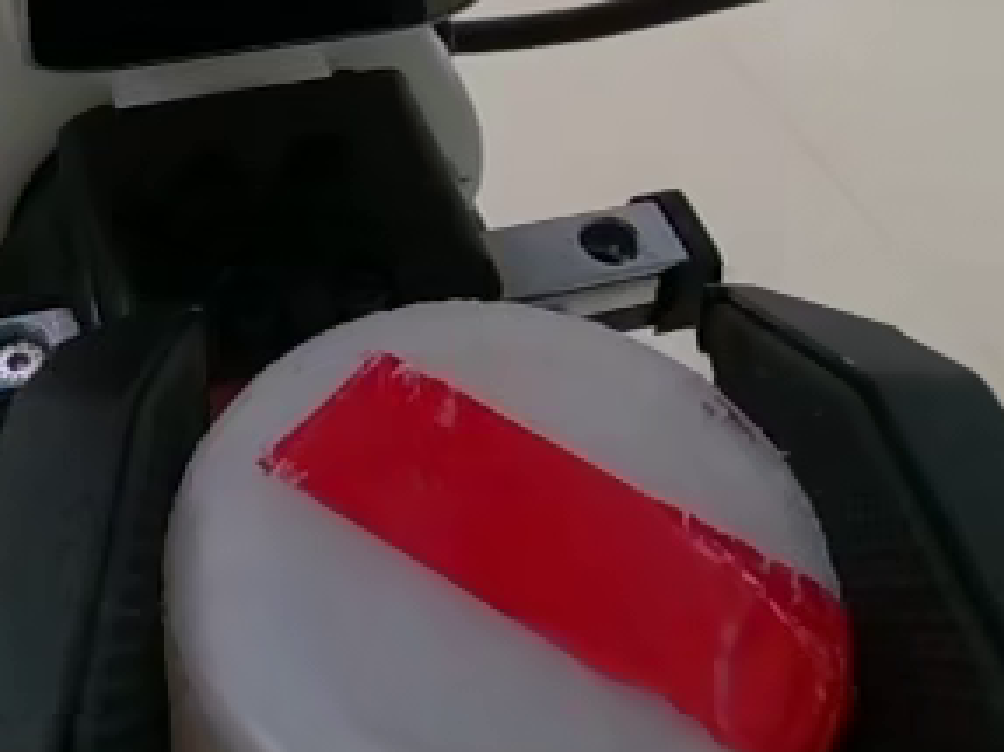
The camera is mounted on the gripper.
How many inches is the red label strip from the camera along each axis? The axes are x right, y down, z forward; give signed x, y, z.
0.7, 0.8, 2.9
